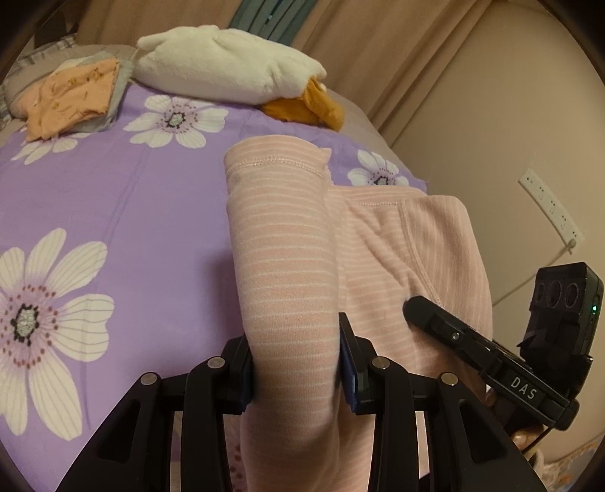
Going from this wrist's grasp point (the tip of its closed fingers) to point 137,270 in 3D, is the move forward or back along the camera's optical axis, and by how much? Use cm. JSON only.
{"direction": "forward", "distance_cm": 7.2}

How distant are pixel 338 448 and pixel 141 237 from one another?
27.3 cm

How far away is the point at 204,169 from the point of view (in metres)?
0.341

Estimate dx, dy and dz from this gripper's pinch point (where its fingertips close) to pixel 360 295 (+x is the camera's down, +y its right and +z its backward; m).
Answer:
(-0.013, 0.036, -0.005)

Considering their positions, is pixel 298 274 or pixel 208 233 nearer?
pixel 298 274

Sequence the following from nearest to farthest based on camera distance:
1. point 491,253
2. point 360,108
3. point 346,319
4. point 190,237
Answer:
point 346,319 < point 190,237 < point 491,253 < point 360,108

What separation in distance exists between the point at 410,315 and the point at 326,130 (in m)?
0.545

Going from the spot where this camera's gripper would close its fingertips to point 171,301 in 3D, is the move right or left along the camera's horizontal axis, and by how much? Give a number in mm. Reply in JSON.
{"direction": "left", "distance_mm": 130}

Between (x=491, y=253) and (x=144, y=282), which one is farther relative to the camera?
(x=491, y=253)

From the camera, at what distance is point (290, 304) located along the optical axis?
87 mm

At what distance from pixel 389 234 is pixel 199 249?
0.209m

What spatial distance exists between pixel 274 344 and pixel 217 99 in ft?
1.795

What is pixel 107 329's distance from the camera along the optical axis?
155mm

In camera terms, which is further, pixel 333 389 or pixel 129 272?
pixel 129 272

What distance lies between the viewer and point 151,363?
0.166 m

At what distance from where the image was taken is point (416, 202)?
16.3cm

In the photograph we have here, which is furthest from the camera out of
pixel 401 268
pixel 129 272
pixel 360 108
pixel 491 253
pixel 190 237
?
pixel 360 108

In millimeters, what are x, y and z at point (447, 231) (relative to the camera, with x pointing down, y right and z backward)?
(-21, 109, -147)

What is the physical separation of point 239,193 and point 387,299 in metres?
0.106

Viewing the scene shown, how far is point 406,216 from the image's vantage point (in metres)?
0.159

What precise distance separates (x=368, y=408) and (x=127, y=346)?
0.683ft

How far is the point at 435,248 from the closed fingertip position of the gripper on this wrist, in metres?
0.108

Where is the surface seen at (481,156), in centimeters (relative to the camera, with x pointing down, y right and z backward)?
(-49.0, 86.0, -77.1)

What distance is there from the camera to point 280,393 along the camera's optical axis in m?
0.077

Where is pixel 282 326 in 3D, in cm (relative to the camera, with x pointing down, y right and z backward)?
(2.5, -0.7, -8.4)

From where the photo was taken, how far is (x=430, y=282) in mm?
142

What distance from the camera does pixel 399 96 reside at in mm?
1058
